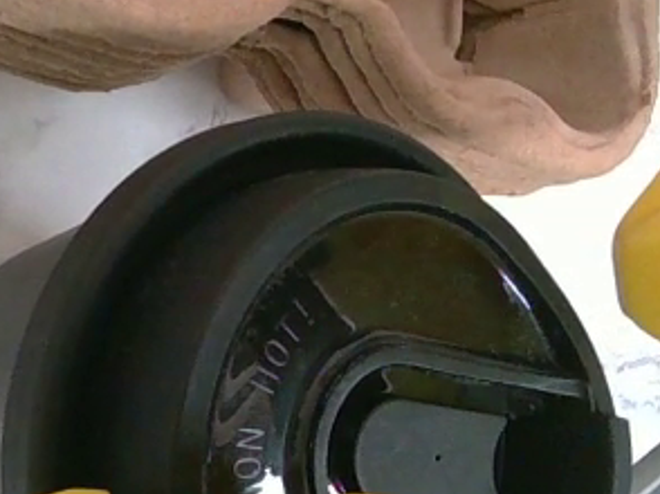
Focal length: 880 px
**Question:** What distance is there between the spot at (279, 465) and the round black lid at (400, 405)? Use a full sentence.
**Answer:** From the spot at (279, 465) to the round black lid at (400, 405) it is 0.7 inches.

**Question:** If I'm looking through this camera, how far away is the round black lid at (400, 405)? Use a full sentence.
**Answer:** The round black lid at (400, 405) has a depth from the camera of 4.1 inches.

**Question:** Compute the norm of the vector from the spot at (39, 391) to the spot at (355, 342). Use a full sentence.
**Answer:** As the crow flies, the spot at (39, 391) to the spot at (355, 342) is 1.4 inches.

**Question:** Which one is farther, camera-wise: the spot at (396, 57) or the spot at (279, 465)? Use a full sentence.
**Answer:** Between the spot at (279, 465) and the spot at (396, 57), the one that lies farther from the camera is the spot at (396, 57).

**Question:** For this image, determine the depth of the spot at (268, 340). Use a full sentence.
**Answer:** Looking through the camera, the spot at (268, 340) is about 3.8 inches away.

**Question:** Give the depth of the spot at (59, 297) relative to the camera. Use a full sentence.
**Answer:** Looking through the camera, the spot at (59, 297) is about 3.7 inches away.

